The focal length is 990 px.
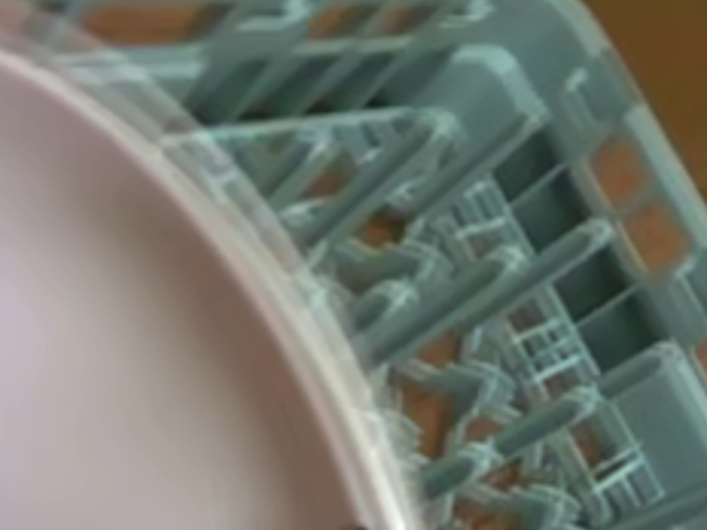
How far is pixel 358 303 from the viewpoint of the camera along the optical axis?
368 mm

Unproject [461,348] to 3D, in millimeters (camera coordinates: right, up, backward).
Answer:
(43, -33, -391)

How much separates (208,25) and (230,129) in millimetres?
44

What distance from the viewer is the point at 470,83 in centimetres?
40.7

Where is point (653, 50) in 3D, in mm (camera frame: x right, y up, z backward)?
(177, 128, -563)

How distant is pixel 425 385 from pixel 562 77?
141 millimetres

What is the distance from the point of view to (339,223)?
0.374 meters

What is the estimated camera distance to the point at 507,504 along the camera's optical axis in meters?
0.361

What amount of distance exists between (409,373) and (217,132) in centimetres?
10.8

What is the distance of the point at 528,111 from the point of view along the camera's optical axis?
1.361 feet

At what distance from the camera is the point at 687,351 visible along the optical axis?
0.395 m

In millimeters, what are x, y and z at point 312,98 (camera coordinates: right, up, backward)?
(-14, 62, -379)

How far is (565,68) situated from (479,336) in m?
0.118

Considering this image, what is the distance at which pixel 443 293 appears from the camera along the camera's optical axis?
1.278ft

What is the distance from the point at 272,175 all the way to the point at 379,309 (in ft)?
0.201

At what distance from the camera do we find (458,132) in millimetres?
413

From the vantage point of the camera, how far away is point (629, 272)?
404 mm
